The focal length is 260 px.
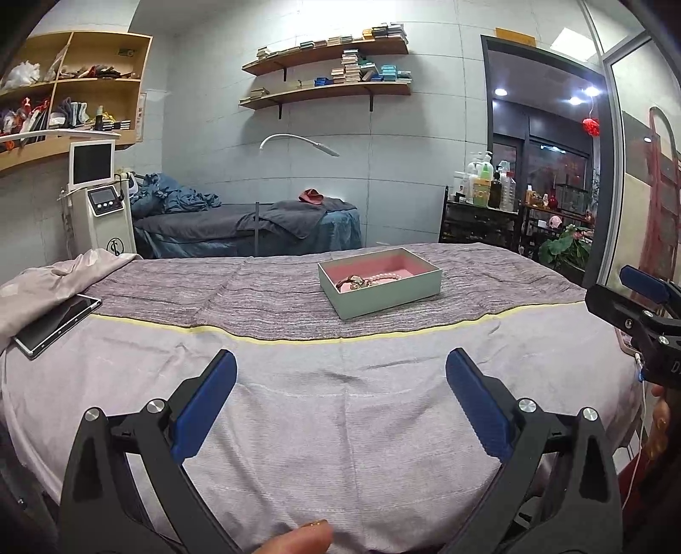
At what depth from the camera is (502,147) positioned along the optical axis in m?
3.579

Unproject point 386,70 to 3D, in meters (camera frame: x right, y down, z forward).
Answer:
(0.270, -1.176, 1.156)

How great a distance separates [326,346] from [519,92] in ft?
16.948

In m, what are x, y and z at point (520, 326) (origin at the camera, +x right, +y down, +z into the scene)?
(0.278, 0.079, 0.328)

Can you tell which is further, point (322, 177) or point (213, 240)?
point (322, 177)

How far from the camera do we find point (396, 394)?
25.4 cm

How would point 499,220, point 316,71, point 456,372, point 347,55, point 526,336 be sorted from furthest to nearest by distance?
point 316,71, point 347,55, point 499,220, point 526,336, point 456,372

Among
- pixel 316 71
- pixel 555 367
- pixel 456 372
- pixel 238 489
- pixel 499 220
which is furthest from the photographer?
pixel 316 71

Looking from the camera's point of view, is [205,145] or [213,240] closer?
[213,240]

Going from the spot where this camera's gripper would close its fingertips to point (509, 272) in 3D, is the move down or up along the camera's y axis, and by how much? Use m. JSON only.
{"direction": "up", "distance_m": 0.040}

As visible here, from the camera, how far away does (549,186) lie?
3.424 m

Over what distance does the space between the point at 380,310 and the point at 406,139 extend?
4.471ft

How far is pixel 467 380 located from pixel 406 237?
63.23 inches

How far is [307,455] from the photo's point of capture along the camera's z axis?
0.191 meters

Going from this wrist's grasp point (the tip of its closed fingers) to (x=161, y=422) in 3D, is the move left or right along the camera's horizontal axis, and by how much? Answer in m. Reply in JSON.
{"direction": "left", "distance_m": 0.055}

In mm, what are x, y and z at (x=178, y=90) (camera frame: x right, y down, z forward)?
(-1727, -1967, 1865)

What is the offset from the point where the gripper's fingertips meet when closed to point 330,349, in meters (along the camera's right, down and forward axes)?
(-0.012, 0.066, 0.215)

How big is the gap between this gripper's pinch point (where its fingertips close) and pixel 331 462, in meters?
0.139

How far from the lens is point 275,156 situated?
175.6cm

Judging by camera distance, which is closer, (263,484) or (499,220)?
(263,484)

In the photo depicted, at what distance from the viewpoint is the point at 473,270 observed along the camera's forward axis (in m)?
0.551

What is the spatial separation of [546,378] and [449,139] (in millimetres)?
1495

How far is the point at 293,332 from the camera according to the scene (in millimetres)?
389

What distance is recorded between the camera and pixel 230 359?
105 millimetres

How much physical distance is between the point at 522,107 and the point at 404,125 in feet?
12.912

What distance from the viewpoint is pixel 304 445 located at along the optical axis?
20.0 cm

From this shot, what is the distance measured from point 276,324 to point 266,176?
170.8 centimetres
